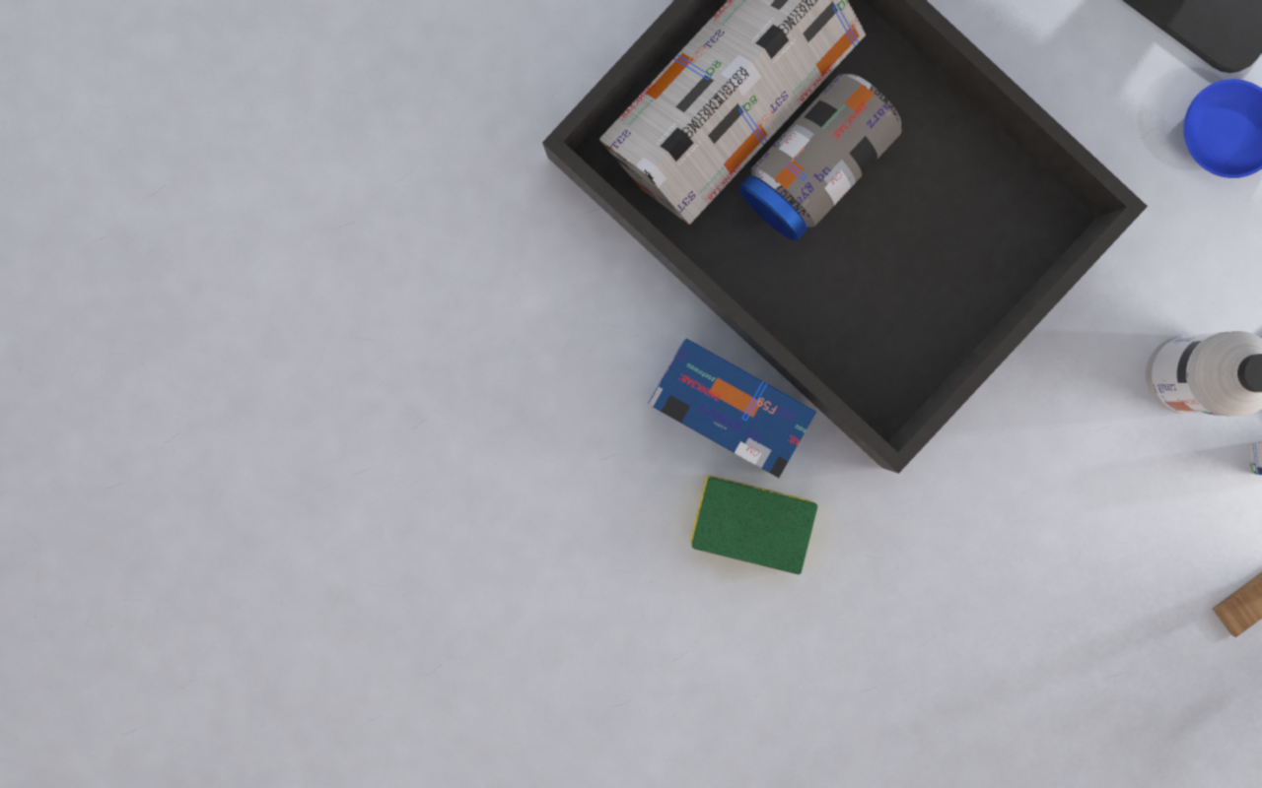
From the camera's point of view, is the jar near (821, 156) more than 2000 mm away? no
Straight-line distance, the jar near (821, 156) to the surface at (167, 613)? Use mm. 689
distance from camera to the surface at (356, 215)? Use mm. 1182
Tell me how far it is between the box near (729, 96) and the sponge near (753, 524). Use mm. 358
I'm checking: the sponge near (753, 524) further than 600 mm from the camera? yes
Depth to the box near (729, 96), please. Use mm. 1080
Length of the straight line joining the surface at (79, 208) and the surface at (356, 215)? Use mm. 243
